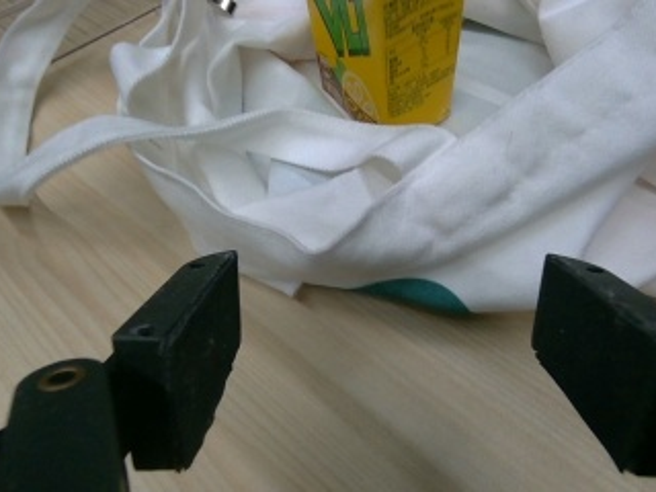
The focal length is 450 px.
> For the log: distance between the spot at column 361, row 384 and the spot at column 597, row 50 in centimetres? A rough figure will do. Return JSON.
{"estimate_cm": 14}
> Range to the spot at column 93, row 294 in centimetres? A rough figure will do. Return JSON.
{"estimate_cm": 18}
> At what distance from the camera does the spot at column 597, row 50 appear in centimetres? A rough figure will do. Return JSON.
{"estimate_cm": 14}
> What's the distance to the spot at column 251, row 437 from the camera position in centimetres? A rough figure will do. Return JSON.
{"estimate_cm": 15}
